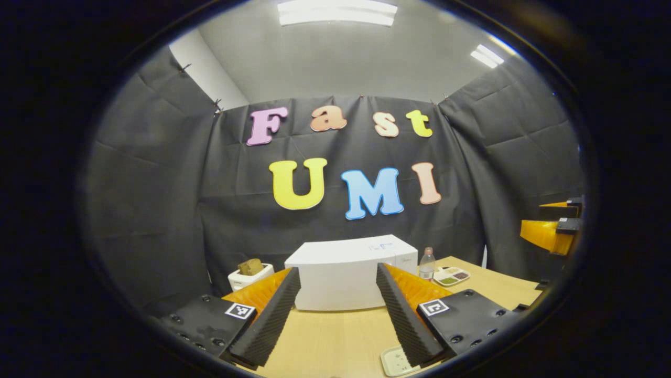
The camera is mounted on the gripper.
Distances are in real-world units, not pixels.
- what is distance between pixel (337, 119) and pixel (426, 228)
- Approx. 108.7 centimetres.
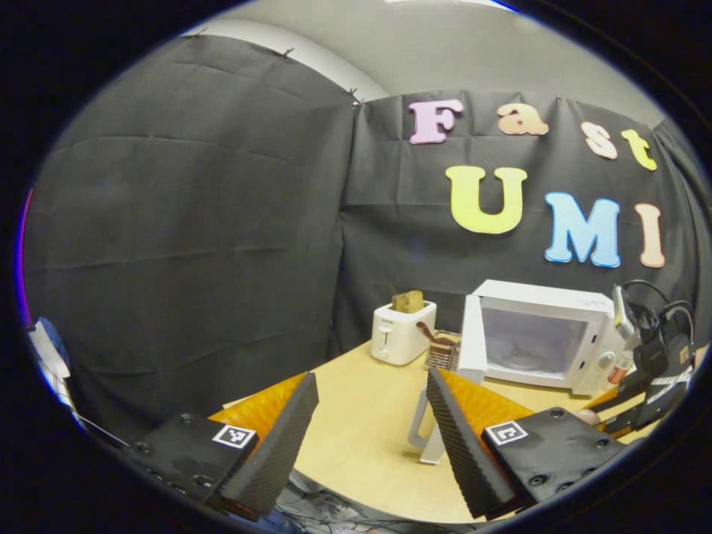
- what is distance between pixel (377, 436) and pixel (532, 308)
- Approx. 45.3 centimetres.
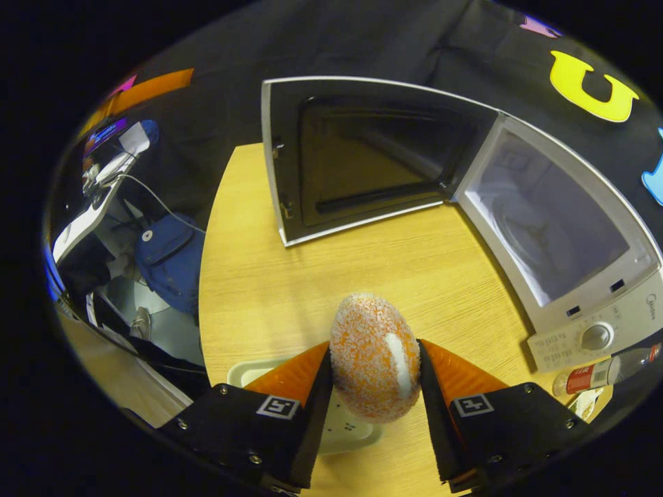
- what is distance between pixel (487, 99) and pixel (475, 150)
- Approx. 39.6 centimetres.
